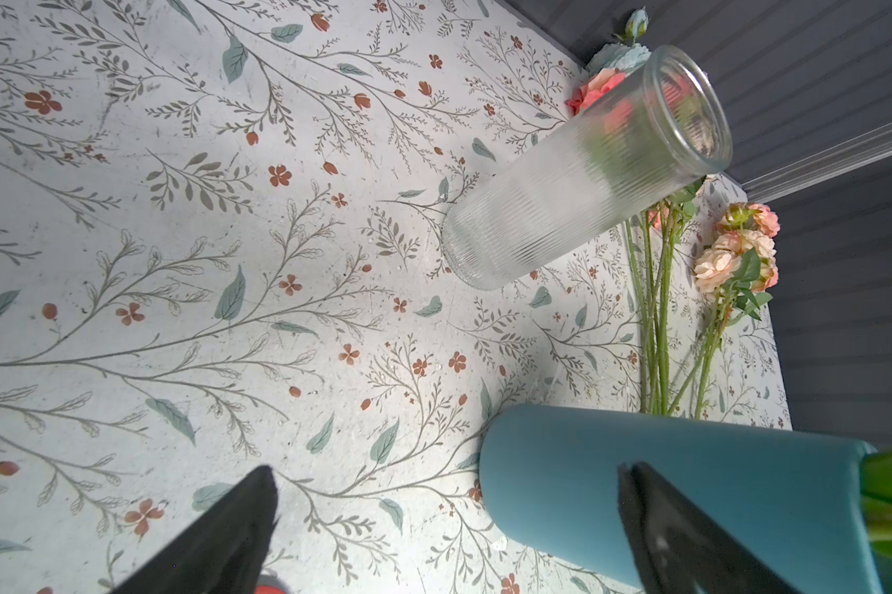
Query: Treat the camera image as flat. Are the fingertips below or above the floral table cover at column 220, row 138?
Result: below
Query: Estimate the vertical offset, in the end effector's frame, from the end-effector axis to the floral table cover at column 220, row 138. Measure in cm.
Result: up 6.1
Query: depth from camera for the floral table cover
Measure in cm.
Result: 25.0
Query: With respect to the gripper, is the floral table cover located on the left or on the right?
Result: left
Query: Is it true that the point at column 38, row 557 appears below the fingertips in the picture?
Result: yes
